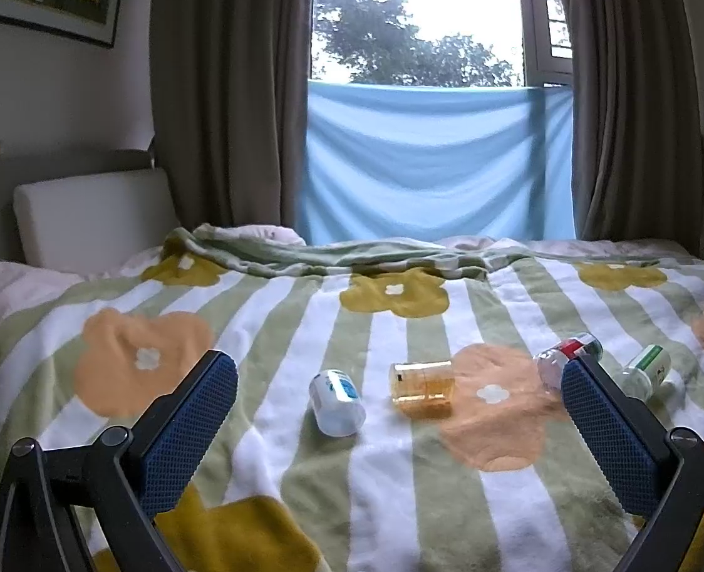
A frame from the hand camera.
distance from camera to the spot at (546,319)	28.1 inches.
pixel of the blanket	(374,485)
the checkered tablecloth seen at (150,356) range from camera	No checkered tablecloth visible.
